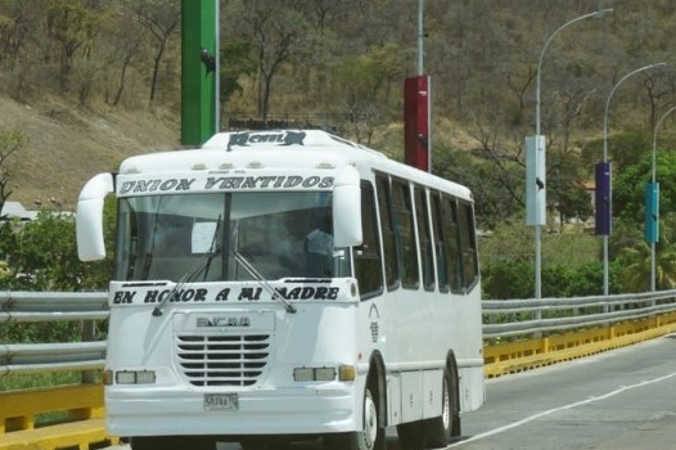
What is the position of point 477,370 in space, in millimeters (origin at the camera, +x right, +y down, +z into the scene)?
(1607, 1680, 21474)

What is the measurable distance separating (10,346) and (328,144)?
11.7 feet

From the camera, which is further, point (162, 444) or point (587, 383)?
point (587, 383)

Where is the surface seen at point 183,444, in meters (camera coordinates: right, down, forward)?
(-1.37, 1.93, 16.42)

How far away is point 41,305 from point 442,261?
13.6 feet

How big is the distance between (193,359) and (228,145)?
2.22 metres

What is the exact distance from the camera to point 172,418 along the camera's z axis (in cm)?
1506

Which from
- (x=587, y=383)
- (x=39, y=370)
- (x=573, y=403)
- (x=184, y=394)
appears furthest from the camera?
(x=587, y=383)

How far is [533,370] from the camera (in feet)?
128

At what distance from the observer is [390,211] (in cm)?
1688

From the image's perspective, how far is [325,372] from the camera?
15.0 meters

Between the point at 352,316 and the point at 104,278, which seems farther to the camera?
the point at 104,278

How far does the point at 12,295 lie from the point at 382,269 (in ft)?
11.8

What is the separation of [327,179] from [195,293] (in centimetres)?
147

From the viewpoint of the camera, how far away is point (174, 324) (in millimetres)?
15242

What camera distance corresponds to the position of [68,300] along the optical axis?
19.0 metres

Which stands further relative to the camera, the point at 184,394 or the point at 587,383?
the point at 587,383

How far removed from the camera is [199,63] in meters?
25.8

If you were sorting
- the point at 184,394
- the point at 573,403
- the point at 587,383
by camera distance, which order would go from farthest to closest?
the point at 587,383, the point at 573,403, the point at 184,394

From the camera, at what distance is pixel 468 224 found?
835 inches

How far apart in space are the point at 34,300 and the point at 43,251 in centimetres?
5151

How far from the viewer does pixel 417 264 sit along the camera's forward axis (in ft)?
59.1

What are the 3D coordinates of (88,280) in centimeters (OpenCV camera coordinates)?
(-885, 198, 6597)
